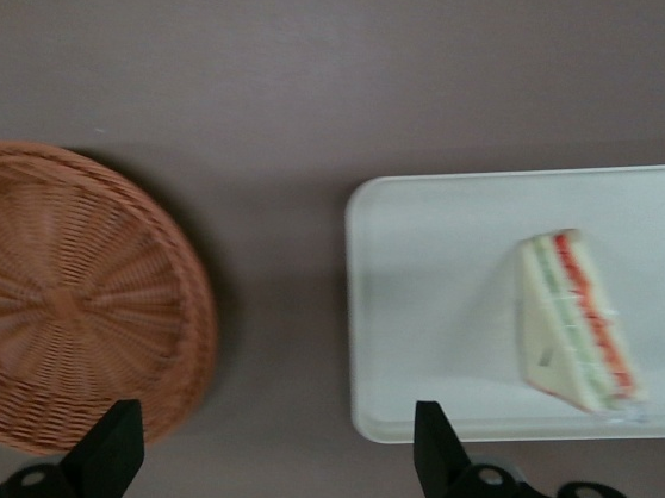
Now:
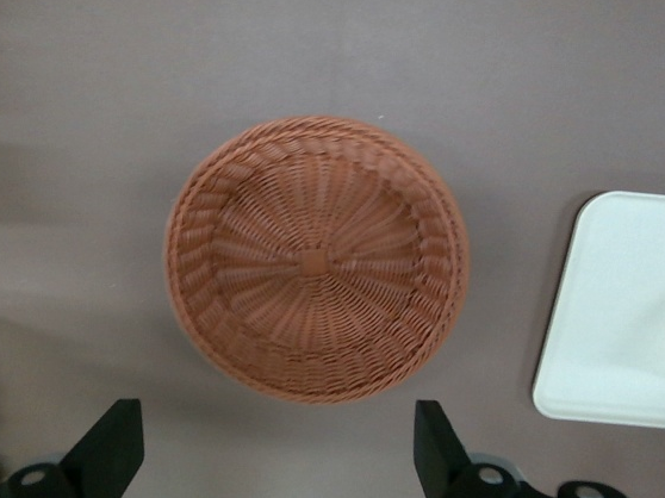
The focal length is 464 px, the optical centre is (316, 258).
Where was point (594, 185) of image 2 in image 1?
[360, 172]
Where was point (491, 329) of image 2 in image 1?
[290, 351]
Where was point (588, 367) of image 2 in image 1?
[412, 382]
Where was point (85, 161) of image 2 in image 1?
out of view
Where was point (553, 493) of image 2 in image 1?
on the gripper
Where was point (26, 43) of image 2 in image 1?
out of view
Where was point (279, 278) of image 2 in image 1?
[35, 323]
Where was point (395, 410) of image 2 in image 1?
[210, 452]
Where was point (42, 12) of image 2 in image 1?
out of view
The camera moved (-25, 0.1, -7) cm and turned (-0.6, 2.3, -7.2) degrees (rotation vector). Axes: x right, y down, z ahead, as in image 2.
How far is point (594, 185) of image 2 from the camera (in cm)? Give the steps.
Match in image 1: (360, 172)
Lens distortion: small
Corrected for the turn = (360, 172) rotated by (0.6, -2.3, 7.2) degrees = (352, 172)
Disparity in x = 352 - 594 = -242 px
Pixels from centre = 352 - 316 = 36 px
Depth = (focal length * move right - pixels from centre * move ahead) / disparity = (464 * (-25) - 36 * (-7)) / (-242) = (-11600 - (-252)) / (-242) = -11348 / (-242) = 46.9 cm
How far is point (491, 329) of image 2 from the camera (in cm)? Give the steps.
Match in image 1: (290, 351)
Lens distortion: small
Corrected for the turn = (290, 351) rotated by (0.6, -2.3, 7.2) degrees = (260, 341)
Disparity in x = 260 - 491 = -231 px
Pixels from centre = 260 - 316 = -56 px
Depth = (focal length * move right - pixels from centre * move ahead) / disparity = (464 * (-25) - (-56) * (-7)) / (-231) = (-11600 - 392) / (-231) = -11992 / (-231) = 51.9 cm
